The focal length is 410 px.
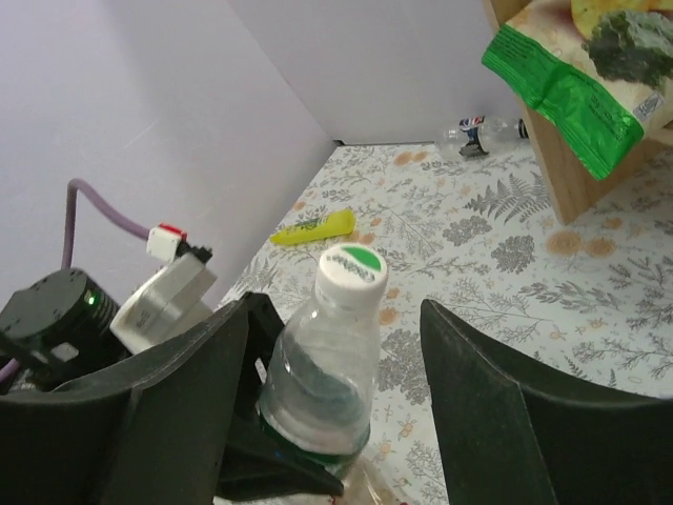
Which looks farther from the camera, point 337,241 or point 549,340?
point 337,241

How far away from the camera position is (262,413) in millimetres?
259

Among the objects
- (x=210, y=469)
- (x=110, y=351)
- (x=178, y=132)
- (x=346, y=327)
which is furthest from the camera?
(x=178, y=132)

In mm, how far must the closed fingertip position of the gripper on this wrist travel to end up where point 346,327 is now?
52

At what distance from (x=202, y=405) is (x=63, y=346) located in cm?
20.5

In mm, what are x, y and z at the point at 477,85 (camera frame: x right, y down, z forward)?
(229, -278, 666)

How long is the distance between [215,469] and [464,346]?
74 mm

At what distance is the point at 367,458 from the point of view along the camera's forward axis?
0.487 metres

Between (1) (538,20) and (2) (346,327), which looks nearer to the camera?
(2) (346,327)

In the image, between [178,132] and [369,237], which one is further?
[178,132]

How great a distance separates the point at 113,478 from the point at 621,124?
0.324 meters

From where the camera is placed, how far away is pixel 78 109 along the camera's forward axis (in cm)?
69.1

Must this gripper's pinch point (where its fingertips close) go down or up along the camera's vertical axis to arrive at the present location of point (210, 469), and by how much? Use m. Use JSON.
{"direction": "down", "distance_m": 0.036}

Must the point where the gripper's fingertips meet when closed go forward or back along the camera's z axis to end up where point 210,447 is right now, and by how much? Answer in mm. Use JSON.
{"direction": "back", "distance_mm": 43}

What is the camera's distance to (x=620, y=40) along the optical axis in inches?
10.53

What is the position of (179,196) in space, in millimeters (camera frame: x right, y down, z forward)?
(-315, -122, 825)

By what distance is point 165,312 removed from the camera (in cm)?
22.2

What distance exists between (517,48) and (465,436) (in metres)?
0.350

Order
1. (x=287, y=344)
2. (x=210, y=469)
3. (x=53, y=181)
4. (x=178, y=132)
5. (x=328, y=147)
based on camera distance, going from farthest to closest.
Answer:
(x=328, y=147) → (x=178, y=132) → (x=53, y=181) → (x=287, y=344) → (x=210, y=469)

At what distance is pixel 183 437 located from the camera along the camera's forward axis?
0.088 m

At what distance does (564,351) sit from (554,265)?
11.4cm

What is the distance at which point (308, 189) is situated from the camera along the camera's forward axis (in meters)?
0.964

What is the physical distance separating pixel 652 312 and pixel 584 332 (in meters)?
0.065

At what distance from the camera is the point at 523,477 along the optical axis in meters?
0.067

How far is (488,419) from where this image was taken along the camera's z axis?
8.2 centimetres

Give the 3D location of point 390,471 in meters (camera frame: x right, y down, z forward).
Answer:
(0.061, 0.243, 0.464)

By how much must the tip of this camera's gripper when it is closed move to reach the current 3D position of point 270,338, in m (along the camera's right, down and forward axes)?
(-0.045, 0.038, 0.144)
